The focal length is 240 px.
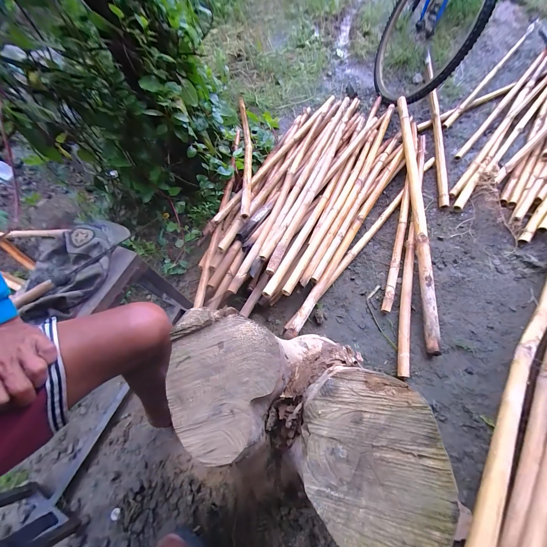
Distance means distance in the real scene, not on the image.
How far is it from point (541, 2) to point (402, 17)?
0.86 meters

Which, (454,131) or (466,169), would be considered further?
(454,131)

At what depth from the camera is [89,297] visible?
19.59 inches

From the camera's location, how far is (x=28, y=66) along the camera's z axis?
0.69m

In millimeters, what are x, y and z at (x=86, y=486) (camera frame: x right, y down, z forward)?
(-546, 621, 713)

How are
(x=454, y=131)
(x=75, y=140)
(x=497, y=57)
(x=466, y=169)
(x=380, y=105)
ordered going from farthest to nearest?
1. (x=497, y=57)
2. (x=380, y=105)
3. (x=454, y=131)
4. (x=466, y=169)
5. (x=75, y=140)

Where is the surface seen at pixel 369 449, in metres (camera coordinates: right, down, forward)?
(0.128, 0.236, 0.327)

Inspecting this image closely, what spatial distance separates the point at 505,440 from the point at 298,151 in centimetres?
113.9

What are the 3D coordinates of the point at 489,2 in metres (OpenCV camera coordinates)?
(0.766, -0.962, 0.868)

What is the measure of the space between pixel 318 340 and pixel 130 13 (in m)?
1.11

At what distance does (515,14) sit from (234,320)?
2747mm

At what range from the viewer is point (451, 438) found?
0.66 meters

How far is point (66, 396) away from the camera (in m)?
0.39

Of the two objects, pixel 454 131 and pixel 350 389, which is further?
pixel 454 131

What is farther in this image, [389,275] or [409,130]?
[409,130]

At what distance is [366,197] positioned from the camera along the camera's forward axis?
100.7 centimetres

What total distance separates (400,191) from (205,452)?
1.15 m

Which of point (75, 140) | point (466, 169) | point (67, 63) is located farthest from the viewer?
point (466, 169)

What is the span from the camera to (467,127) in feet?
4.06

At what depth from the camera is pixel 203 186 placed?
1011 millimetres

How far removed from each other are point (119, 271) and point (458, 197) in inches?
48.33

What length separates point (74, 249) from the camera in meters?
0.52

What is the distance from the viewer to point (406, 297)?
818 mm
